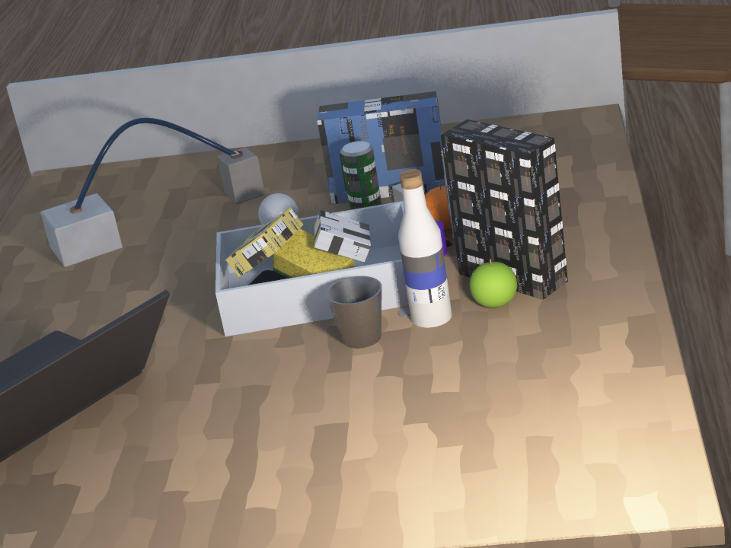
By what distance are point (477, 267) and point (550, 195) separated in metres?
0.148

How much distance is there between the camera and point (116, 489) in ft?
6.210

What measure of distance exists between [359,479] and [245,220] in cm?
80.6

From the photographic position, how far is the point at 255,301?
2.172 m

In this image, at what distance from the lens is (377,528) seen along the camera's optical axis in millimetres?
1745

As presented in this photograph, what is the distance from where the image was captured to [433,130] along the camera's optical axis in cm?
246.9

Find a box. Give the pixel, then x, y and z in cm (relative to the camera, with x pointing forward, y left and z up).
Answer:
[506,203], at (211.4, -20.1, 10.0)

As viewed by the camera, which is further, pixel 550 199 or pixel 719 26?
pixel 719 26

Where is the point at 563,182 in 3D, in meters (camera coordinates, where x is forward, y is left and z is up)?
(2.482, -0.331, 0.154)

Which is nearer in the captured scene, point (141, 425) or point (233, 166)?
point (141, 425)

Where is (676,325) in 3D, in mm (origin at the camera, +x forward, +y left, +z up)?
(3218, -675, -112)

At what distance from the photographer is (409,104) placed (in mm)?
2469

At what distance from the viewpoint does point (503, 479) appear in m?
1.791

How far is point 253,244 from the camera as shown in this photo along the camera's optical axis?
2.183 meters

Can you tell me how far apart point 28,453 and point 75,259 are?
55.0cm

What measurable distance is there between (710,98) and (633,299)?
2.288 m

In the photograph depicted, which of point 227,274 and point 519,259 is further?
point 227,274

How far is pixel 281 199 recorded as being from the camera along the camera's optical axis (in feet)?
7.994
